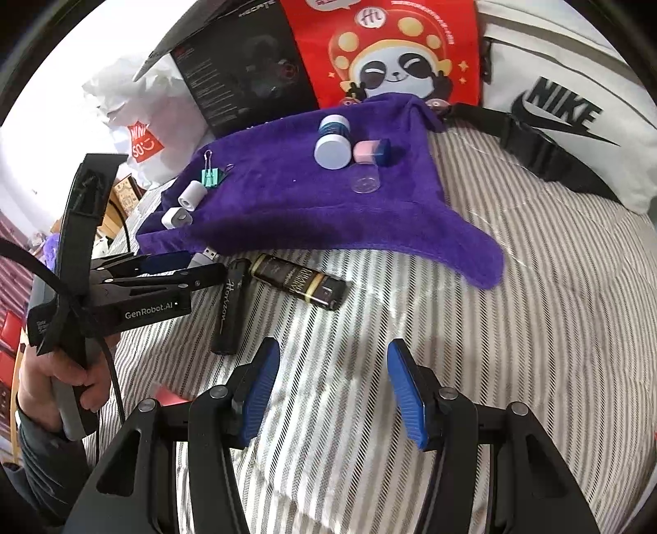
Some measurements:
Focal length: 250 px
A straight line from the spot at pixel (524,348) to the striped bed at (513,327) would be 15 millimeters long.
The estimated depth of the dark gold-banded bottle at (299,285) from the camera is 172 millimeters.
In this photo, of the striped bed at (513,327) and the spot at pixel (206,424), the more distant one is the striped bed at (513,327).
